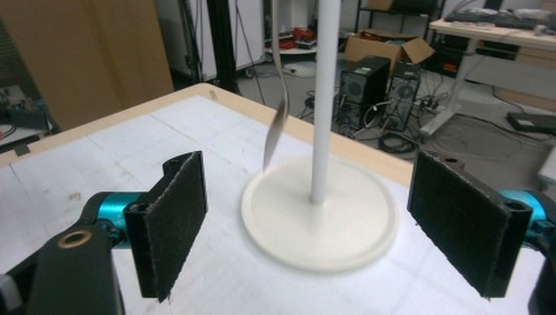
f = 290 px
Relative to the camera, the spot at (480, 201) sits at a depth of 2.7 inches.
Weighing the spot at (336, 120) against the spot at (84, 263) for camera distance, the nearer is the spot at (84, 263).
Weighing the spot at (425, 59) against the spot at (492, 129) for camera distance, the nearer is the spot at (492, 129).
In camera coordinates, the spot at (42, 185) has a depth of 17.4 inches.
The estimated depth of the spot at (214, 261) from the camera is 12.8 inches.
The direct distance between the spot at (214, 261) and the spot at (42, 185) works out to 12.8 inches.
